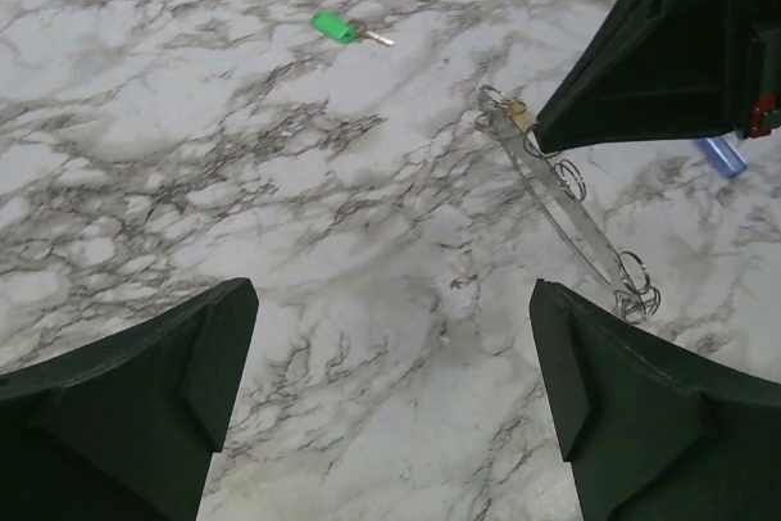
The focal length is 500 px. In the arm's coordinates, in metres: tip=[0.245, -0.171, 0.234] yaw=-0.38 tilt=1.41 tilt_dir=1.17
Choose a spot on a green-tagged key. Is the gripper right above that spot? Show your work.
Green-tagged key: at (343, 31)
Spot straight below the gripper: (353, 423)
Offset right in the picture ≈ -0.035 m
Offset up in the picture ≈ 0.370 m
Picture right, in the arm's axes = (cos(yaw), sin(yaw)) = (cos(-0.38), sin(-0.38)) = (0.929, -0.371)
Picture up, in the arm's axes = (-sin(yaw), cos(yaw)) = (0.371, 0.929)
Move = offset right * picture right + offset up * picture up = -0.035 * (0.929, -0.371) + 0.370 * (0.371, 0.929) = (0.105, 0.357) m
Target = tip + move = (0.245, -0.171) + (0.105, 0.357) = (0.350, 0.186) m
Distance to move = sqrt(0.105^2 + 0.357^2) = 0.372 m
Lined up (within 0.02 m)? 0.372 >= 0.02, so no
